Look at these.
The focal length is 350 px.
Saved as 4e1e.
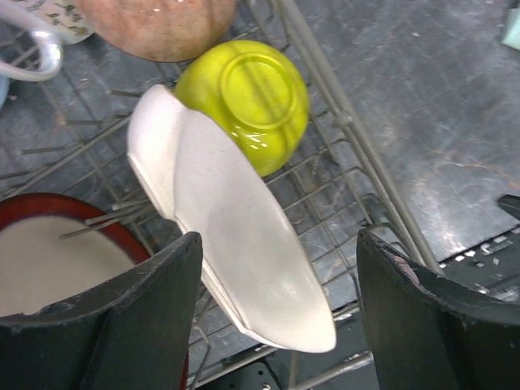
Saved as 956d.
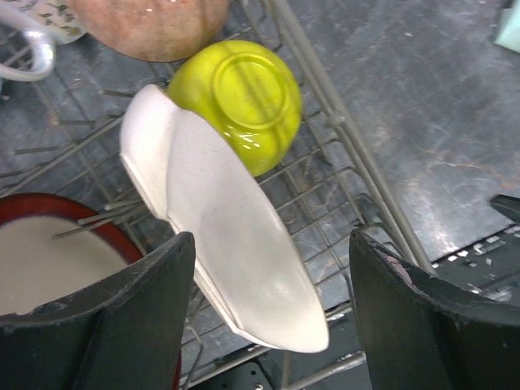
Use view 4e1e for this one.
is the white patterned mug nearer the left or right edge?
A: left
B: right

A

